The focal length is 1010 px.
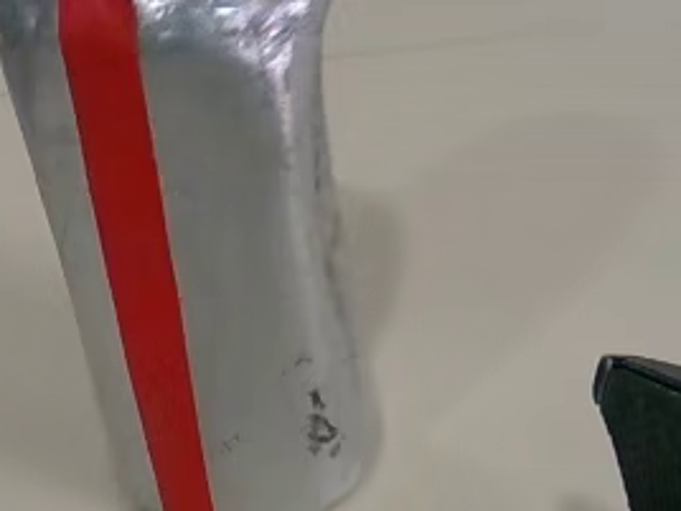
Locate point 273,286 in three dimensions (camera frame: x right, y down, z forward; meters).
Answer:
(-0.010, 0.004, 0.144)

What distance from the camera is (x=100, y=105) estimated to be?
0.125 meters

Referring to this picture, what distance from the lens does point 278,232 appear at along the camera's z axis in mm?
140

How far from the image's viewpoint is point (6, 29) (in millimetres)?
127

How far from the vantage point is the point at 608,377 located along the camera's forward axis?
10.5 cm

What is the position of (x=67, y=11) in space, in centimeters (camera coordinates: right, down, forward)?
(-3.3, -3.0, 12.1)

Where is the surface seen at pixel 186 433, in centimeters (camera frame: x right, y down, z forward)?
(-2.4, 2.8, 15.4)

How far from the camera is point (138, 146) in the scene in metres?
0.127

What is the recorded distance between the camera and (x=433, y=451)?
0.168 m

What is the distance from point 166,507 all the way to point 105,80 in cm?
7.4

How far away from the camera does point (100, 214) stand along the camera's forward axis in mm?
134

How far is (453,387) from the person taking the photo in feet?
0.590

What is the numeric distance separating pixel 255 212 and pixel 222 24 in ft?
0.086

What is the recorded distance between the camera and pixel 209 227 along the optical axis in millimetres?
135

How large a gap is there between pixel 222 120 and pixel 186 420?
0.050 meters

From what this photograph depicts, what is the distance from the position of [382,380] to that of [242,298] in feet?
0.158
